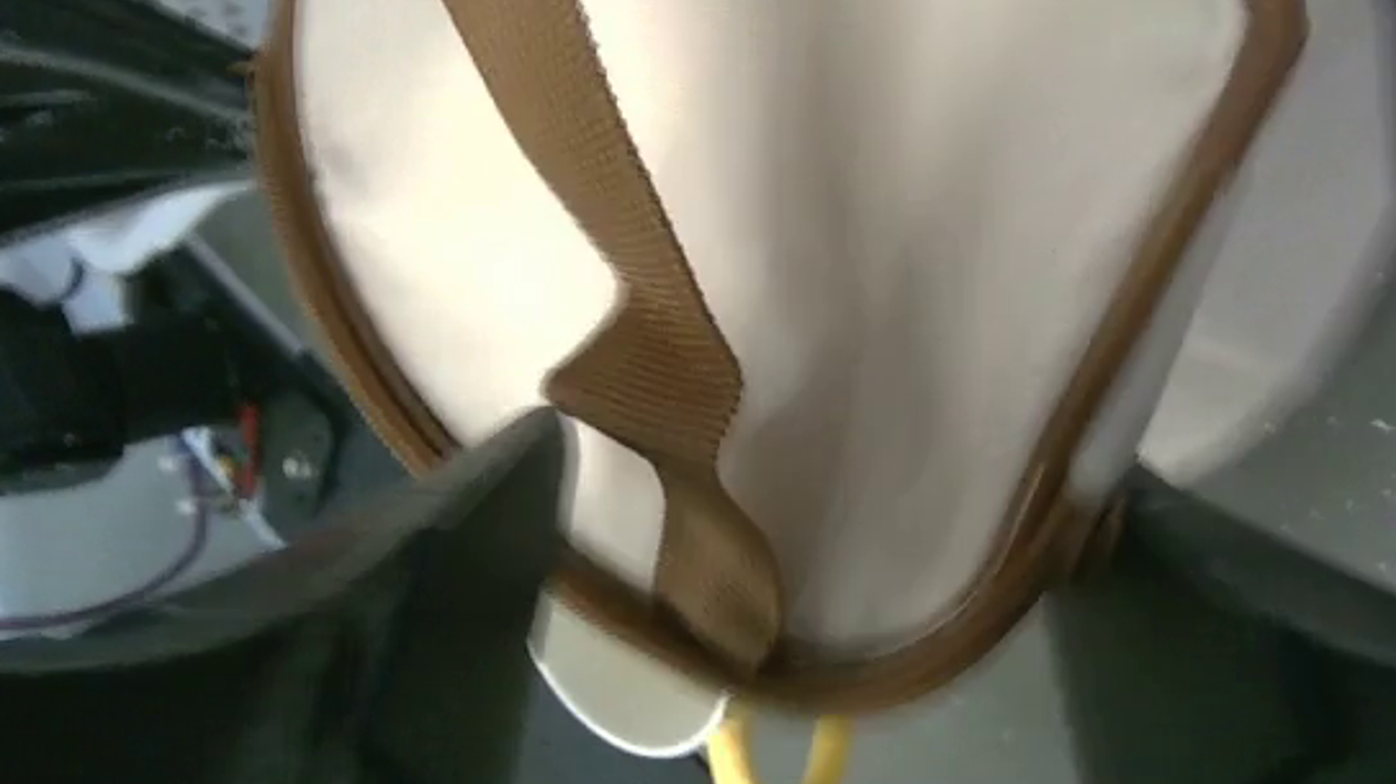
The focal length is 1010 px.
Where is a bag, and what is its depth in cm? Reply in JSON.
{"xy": [780, 62], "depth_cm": 11.6}
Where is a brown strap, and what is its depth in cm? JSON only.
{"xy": [654, 379], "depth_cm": 12.0}
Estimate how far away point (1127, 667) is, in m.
0.092
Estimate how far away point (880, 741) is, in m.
0.360
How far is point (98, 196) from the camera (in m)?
0.186
